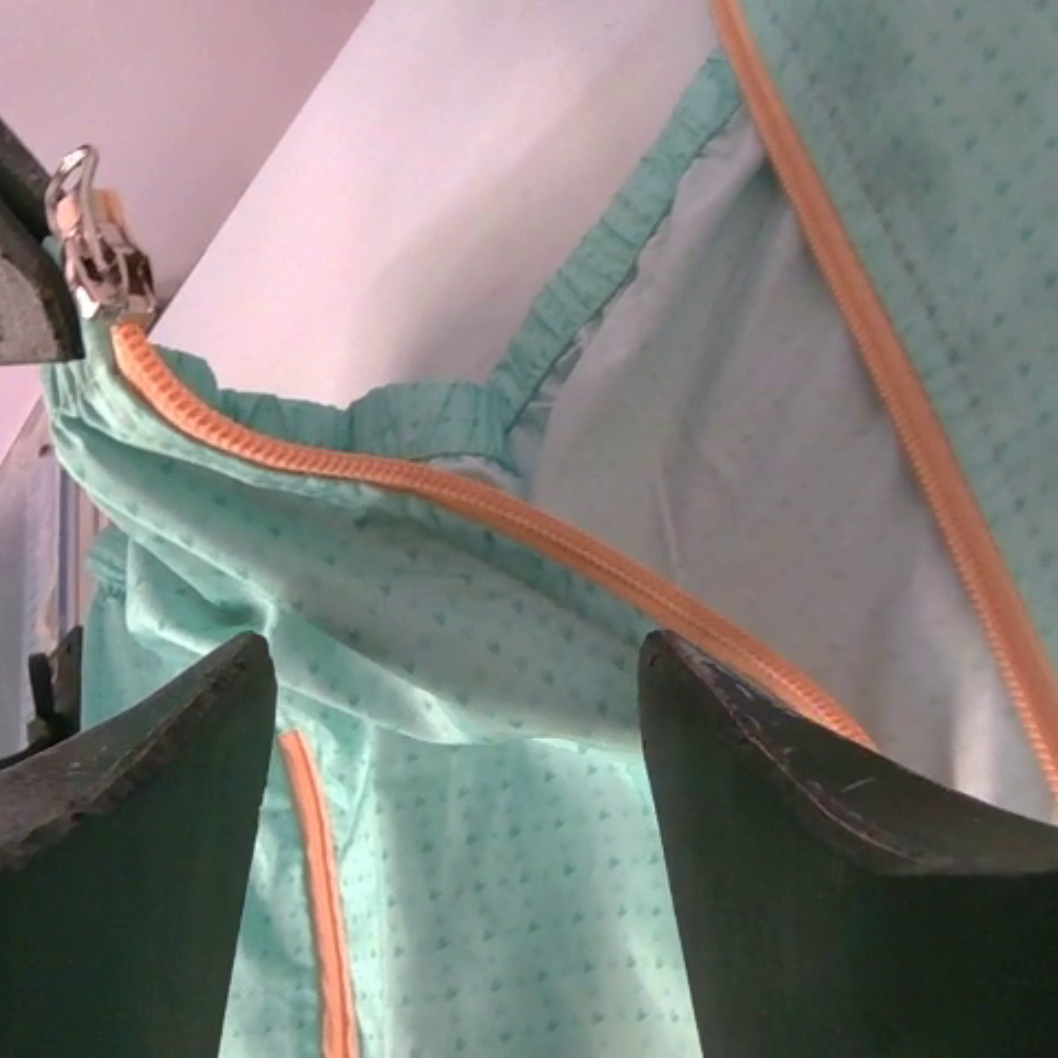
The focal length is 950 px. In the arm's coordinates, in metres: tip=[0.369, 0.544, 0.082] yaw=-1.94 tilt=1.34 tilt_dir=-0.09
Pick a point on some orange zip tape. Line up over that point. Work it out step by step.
Orange zip tape: at (486, 512)
Going straight down, the gripper lands at: (560, 662)
Gap right in the picture ≈ 0.003 m
Gap up in the picture ≈ 0.023 m
Picture right, in the arm's axes = (cos(yaw), sin(yaw)) = (cos(-1.94), sin(-1.94)) = (-0.361, -0.933)
Picture up, in the arm's axes = (-sin(yaw), cos(yaw)) = (0.933, -0.361)
Move = gap right × picture right + gap up × picture up = 0.003 × (-0.361, -0.933) + 0.023 × (0.933, -0.361) = (0.020, -0.011) m
New position = tip + move = (0.369, 0.544) + (0.020, -0.011) = (0.389, 0.533) m
Length of the move = √(0.020² + (-0.011)²) = 0.023 m
Lined up to begin with (within 0.02 m)? 0.023 ≥ 0.02, so no
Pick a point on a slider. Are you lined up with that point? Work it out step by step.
Slider: at (95, 239)
Going straight down, the gripper lands at: (560, 662)
Gap right in the picture ≈ 0.000 m
Gap up in the picture ≈ 0.048 m
Picture right, in the arm's axes = (cos(yaw), sin(yaw)) = (cos(-1.94), sin(-1.94)) = (-0.361, -0.933)
Picture up, in the arm's axes = (-sin(yaw), cos(yaw)) = (0.933, -0.361)
Move = gap right × picture right + gap up × picture up = 0.000 × (-0.361, -0.933) + 0.048 × (0.933, -0.361) = (0.045, -0.017) m
New position = tip + move = (0.369, 0.544) + (0.045, -0.017) = (0.414, 0.527) m
Length of the move = √(0.045² + (-0.017)²) = 0.048 m
Lined up (within 0.02 m)? 0.048 ≥ 0.02, so no
